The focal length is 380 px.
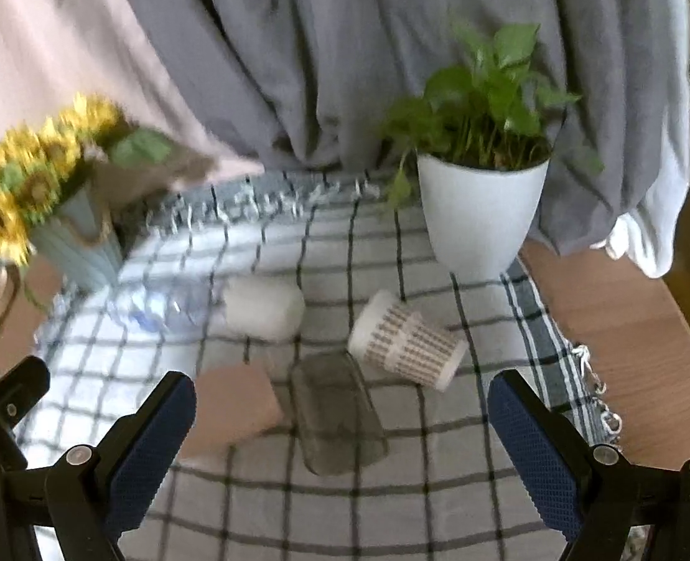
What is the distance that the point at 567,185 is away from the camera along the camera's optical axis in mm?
405

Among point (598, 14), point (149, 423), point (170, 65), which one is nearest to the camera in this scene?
point (149, 423)

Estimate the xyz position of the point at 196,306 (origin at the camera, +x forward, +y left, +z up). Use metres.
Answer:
(0.403, 0.164, -0.030)

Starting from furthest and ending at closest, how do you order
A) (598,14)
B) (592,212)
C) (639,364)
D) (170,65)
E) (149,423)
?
1. (170,65)
2. (592,212)
3. (639,364)
4. (598,14)
5. (149,423)

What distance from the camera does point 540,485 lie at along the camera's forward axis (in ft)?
0.242

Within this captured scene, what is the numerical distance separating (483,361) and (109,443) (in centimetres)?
34.0

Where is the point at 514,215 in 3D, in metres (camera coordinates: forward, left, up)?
(0.346, -0.167, 0.062)

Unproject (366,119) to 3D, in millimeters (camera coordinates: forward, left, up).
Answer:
(441, -27, 196)

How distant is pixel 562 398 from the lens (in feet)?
1.004

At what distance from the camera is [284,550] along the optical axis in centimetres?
25.3

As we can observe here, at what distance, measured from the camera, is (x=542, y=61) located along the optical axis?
318mm

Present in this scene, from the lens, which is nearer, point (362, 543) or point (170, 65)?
point (362, 543)

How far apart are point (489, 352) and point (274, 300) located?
8.63 inches

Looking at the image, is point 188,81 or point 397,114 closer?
point 397,114

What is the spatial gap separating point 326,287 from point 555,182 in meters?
0.316

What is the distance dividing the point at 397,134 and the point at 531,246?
0.799ft

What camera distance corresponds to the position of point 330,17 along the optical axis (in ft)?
1.078

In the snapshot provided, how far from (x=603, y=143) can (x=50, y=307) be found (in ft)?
2.584

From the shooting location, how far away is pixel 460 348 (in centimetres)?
31.1

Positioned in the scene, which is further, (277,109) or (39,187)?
(277,109)

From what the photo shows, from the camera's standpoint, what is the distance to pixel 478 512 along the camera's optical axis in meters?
0.255

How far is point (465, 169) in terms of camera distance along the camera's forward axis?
0.310 m

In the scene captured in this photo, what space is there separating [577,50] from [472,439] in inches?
15.29
